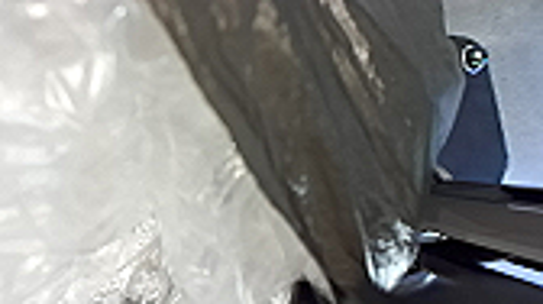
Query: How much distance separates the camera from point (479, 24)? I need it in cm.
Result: Roughly 96.6 centimeters.
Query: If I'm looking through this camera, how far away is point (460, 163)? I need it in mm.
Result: It's roughly 524 millimeters from the lens.
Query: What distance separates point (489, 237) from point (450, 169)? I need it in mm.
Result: Best guess: 320 millimeters.
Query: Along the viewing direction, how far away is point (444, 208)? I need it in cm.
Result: Close to 25.3 centimeters.
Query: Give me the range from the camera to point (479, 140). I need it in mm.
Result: 547 millimeters.
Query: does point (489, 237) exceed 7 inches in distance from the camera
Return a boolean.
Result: True
